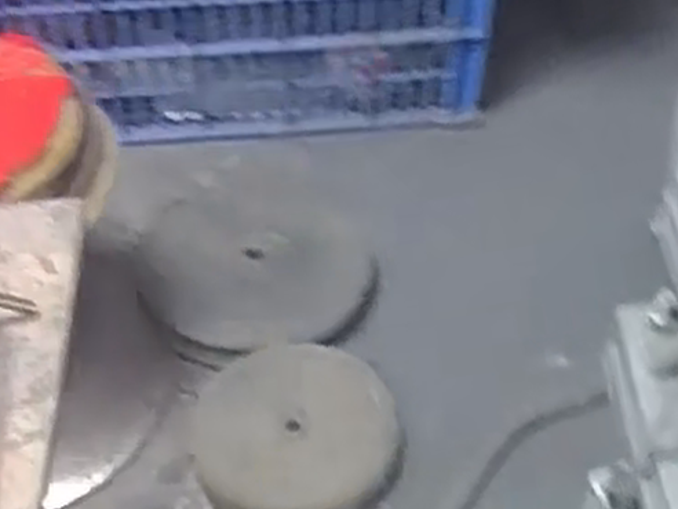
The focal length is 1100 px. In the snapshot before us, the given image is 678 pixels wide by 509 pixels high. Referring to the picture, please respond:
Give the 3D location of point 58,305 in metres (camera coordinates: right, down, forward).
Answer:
(-0.174, 0.032, 0.686)

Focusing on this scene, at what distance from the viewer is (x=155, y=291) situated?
1.34m

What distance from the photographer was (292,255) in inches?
54.03

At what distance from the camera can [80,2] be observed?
1454 millimetres

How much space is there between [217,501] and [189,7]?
2.199 feet

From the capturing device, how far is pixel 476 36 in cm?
154.7

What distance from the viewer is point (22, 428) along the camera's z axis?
2.050ft

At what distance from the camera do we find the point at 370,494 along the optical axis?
113.9 centimetres

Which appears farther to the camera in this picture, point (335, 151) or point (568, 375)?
point (335, 151)

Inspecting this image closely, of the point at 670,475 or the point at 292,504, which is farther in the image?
the point at 292,504

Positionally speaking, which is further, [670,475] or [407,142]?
[407,142]

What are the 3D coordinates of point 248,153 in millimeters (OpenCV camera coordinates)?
(-129, -144, 1583)

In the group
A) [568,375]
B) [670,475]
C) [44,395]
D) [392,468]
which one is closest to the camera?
[670,475]

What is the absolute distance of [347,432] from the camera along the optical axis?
1.16 metres

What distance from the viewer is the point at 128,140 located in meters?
1.59

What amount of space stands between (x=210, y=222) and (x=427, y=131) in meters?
0.37

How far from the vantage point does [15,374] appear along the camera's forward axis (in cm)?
65.0

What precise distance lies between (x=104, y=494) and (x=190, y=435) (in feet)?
0.36

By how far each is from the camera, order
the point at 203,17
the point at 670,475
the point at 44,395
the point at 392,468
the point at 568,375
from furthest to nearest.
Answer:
the point at 203,17
the point at 568,375
the point at 392,468
the point at 44,395
the point at 670,475

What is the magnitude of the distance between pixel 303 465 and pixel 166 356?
231 mm

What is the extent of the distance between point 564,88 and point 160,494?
2.605 ft

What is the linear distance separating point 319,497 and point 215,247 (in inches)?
15.13

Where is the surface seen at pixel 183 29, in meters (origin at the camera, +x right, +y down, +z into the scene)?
(-0.211, -0.306, 1.510)
